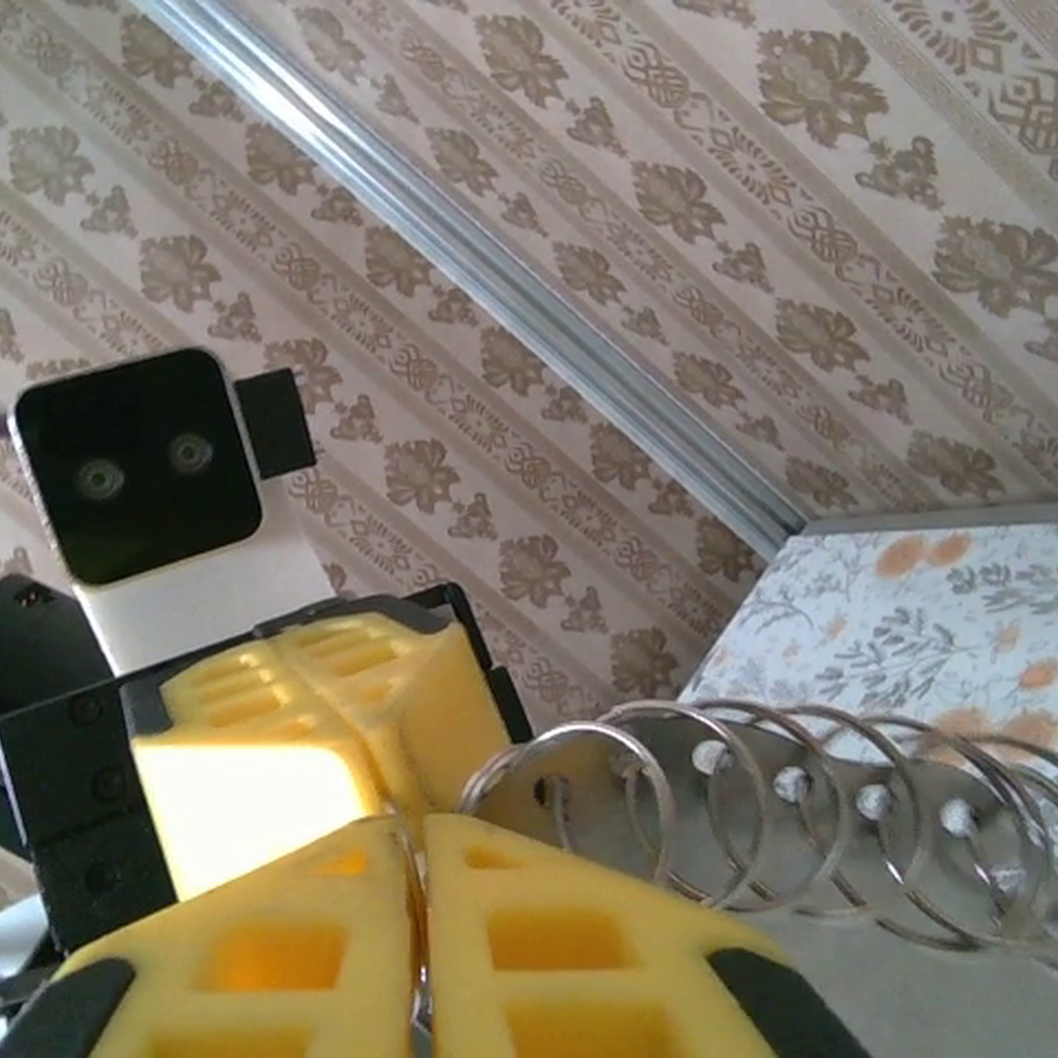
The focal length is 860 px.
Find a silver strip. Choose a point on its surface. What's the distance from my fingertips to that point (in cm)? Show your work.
Where the fingertips would meet: at (418, 856), depth ≈ 9.3 cm
Silver strip: at (247, 60), depth ≈ 73.0 cm
Forward = object depth - fingertip depth = 73.0 - 9.3 = 63.7 cm
Right of the fingertips ≈ -13.8 cm
Down from the fingertips ≈ -43.5 cm
Distance = √(forward² + right² + down²) = √(63.7² + (-13.8)² + (-43.5)²) = 78.4 cm
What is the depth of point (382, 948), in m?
0.065
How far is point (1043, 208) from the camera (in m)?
0.405
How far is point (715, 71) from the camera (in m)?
0.463
